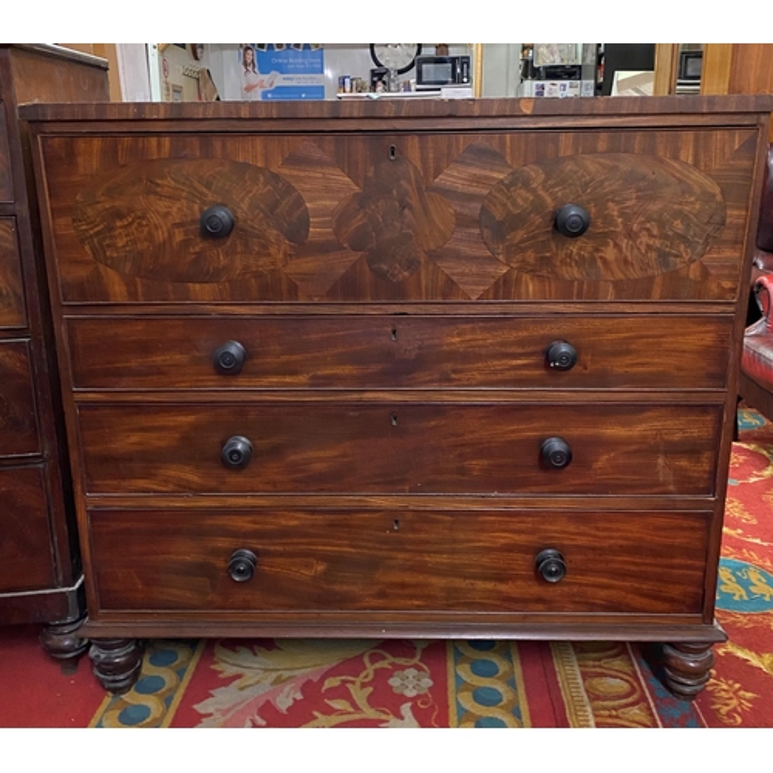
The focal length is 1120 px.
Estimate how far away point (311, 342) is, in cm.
198.7
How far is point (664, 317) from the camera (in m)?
1.96
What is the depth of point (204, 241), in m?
1.95
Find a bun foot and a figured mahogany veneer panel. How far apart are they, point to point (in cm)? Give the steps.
Bun foot: at (687, 668), depth ≈ 208.9 cm
Figured mahogany veneer panel: at (401, 215), depth ≈ 193.2 cm
Difference in the image plane ≈ 97.8 cm
Depth difference = 208.9 − 193.2 = 15.7 cm
Total distance = √(difference in the image plane² + depth difference²) = √(97.8² + 15.7²) = 99.1 cm
